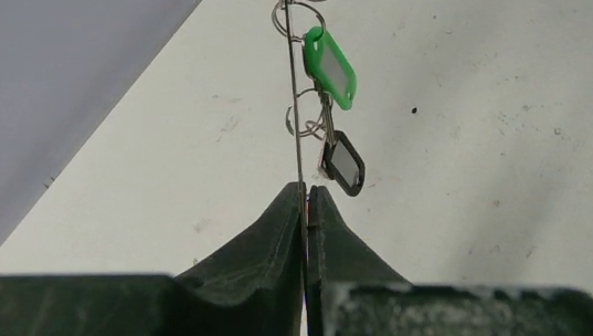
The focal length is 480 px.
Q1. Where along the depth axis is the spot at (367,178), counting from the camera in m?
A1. Roughly 0.43 m.

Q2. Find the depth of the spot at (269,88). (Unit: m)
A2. Roughly 0.54 m.

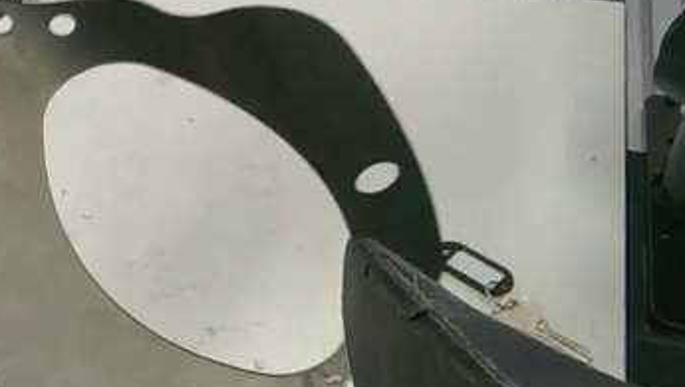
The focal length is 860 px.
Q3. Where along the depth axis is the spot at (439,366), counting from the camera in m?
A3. Roughly 0.10 m.

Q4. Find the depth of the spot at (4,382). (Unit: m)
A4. Roughly 0.18 m.

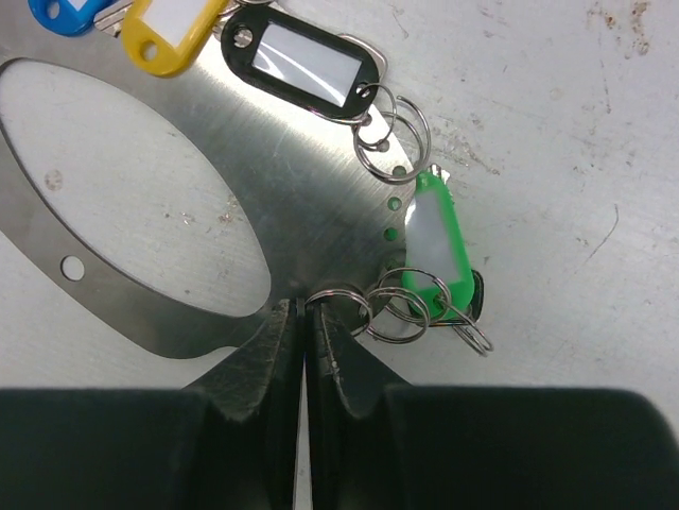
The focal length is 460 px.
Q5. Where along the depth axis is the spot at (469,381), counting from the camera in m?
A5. Roughly 0.16 m.

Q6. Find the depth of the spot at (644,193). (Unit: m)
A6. Roughly 0.15 m.

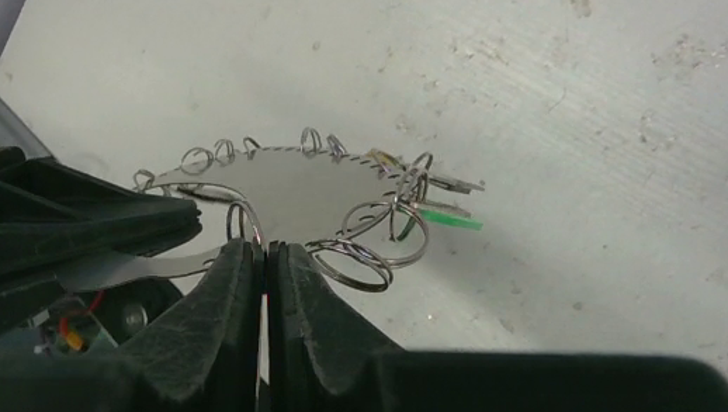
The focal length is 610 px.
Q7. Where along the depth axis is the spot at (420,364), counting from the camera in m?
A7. Roughly 0.03 m.

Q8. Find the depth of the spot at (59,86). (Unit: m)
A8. Roughly 0.59 m.

